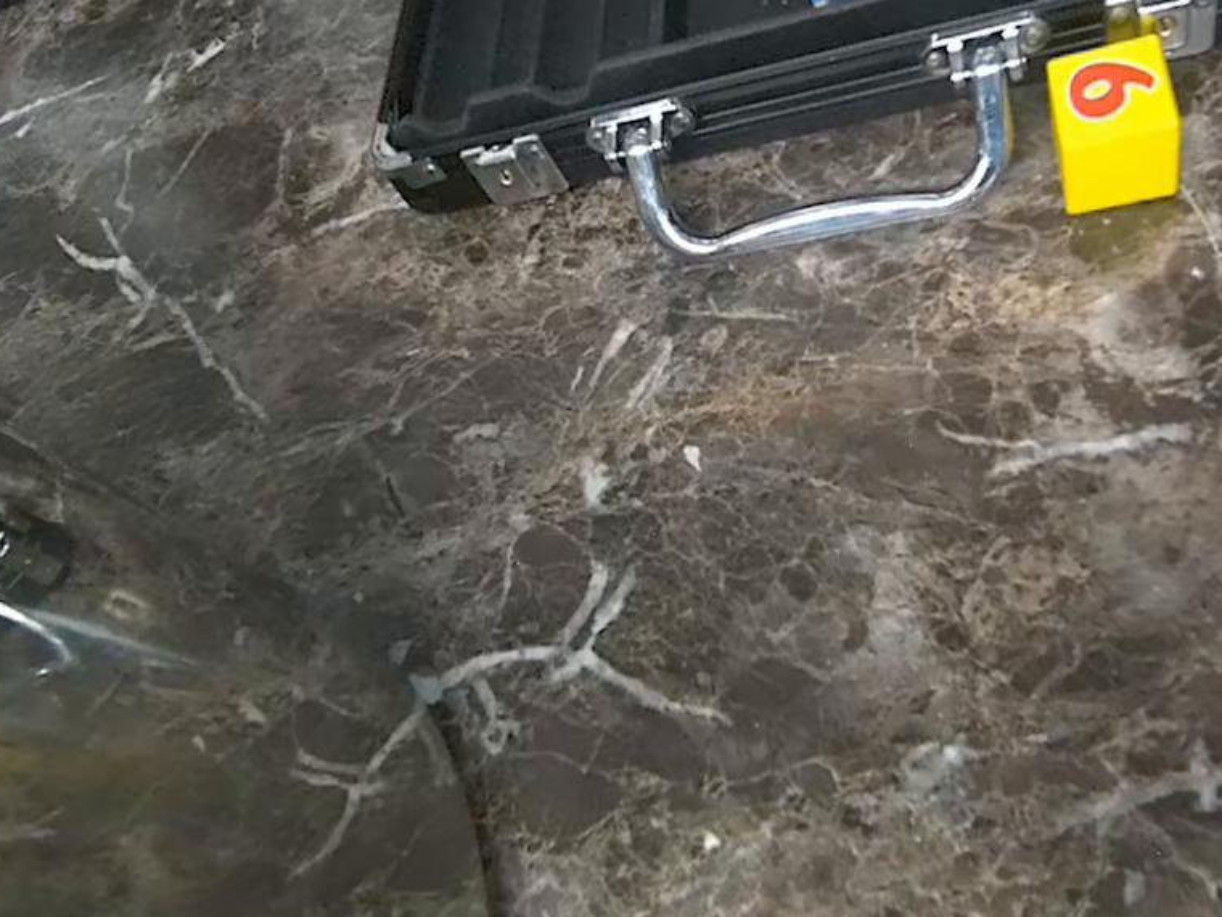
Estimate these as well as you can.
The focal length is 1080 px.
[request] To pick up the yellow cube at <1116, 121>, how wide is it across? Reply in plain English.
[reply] 29 mm
